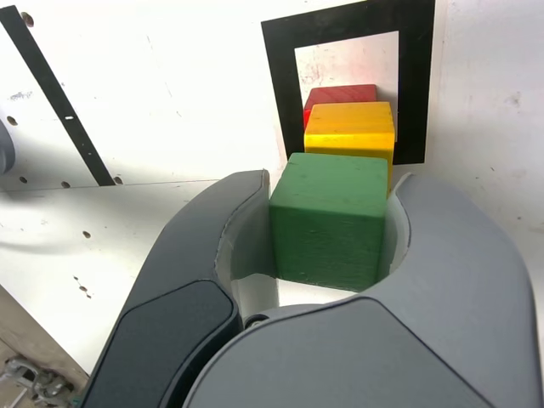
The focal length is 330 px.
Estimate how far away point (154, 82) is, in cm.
24.1
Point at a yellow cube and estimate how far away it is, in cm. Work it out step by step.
Position in the image: (346, 129)
Opposite edges: (305, 132), (393, 142)
Span in the image = √((393 − 305)² + (142 − 132)²) = 89 px
Physical span ≈ 3.9 cm
Distance = focal length × physical span / span in the image = 330 × 3.9 / 89 = 14.5 cm
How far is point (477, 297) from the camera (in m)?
0.061
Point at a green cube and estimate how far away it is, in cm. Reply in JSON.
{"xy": [327, 201], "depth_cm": 11.1}
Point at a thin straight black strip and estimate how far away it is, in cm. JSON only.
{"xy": [89, 155], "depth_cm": 29.7}
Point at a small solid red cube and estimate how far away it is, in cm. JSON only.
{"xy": [350, 93], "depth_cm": 20.8}
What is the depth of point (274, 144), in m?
0.250
